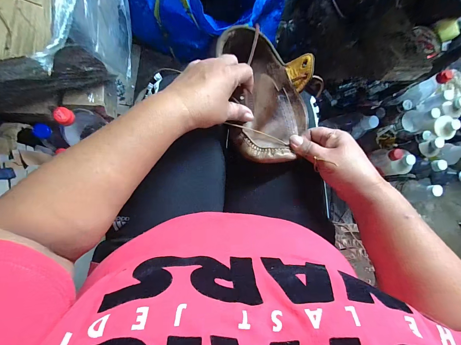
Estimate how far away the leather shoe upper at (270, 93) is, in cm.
34.6
